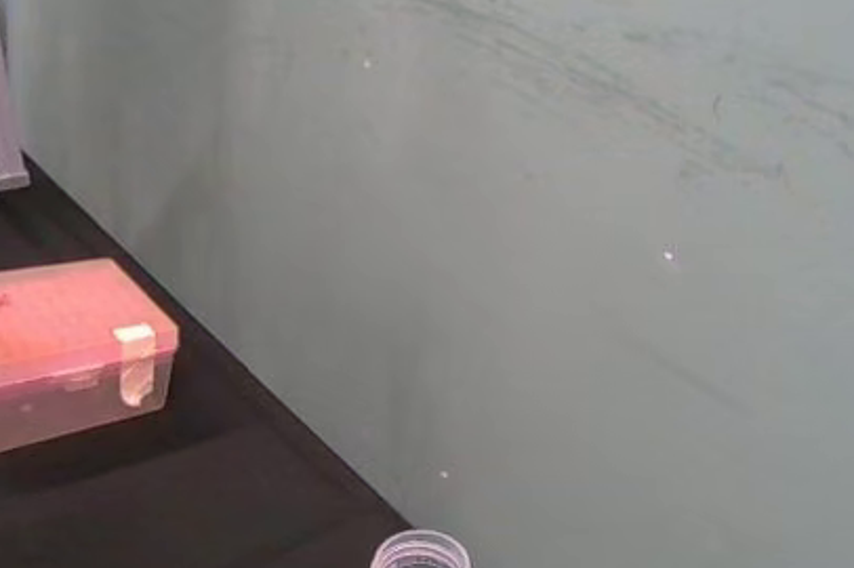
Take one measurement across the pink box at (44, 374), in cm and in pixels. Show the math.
Physical size ≈ 9.4 cm
Opposite edges: (31, 267), (53, 436)
Size in the image = √((53 - 31)² + (436 - 267)²) = 170 px
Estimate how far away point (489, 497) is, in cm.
88.8
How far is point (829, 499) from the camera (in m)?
0.63
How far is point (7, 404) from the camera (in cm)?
39.4
